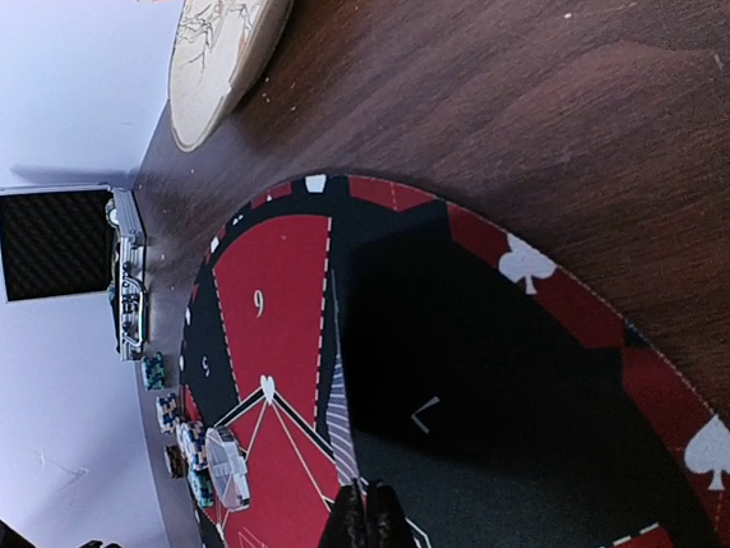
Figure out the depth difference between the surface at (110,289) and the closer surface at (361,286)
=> Approx. 51 cm.
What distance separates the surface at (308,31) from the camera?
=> Approx. 18 cm.
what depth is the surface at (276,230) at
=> Approx. 19 cm.
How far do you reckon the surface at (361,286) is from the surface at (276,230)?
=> Approx. 7 cm.
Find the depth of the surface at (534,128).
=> Approx. 9 cm.
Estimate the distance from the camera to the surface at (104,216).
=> Approx. 64 cm.
